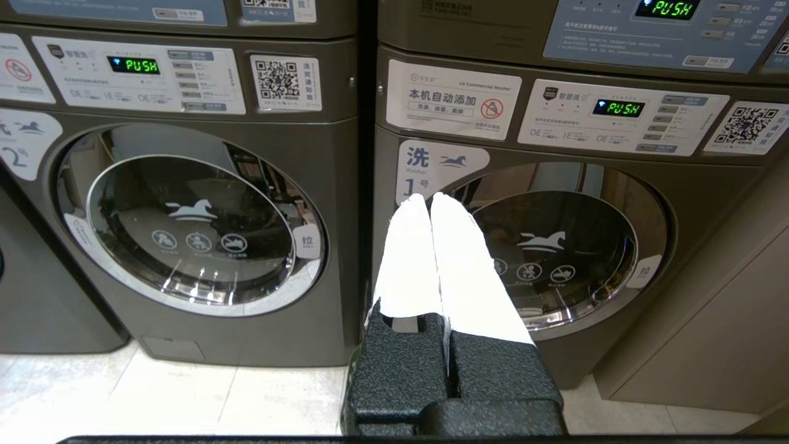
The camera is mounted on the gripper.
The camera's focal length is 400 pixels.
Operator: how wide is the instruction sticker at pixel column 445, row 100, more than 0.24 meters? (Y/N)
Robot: N.
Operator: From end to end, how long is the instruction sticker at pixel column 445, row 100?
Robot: Roughly 0.194 meters at its longest.
